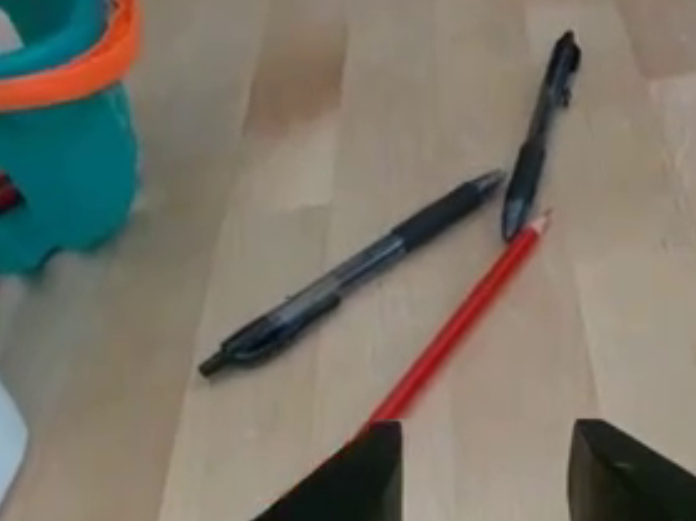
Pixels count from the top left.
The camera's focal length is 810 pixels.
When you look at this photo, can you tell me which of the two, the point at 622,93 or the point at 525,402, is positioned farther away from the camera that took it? point at 622,93
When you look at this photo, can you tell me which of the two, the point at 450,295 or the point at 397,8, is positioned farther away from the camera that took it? point at 397,8
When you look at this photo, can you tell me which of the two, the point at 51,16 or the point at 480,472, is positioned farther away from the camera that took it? point at 51,16
